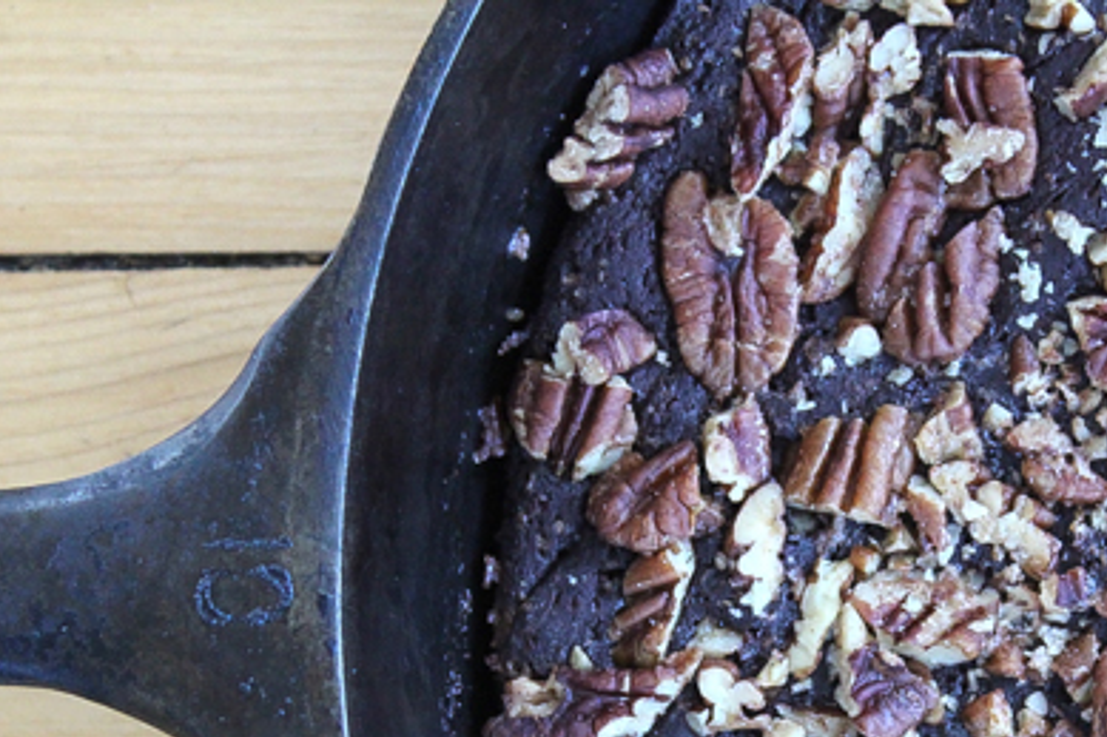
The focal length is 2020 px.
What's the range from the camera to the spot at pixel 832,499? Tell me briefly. Looks like 26.6 centimeters.
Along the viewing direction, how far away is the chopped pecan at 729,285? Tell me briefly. 27.4 centimeters from the camera.
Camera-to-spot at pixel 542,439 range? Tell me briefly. 27.5 centimeters from the camera.
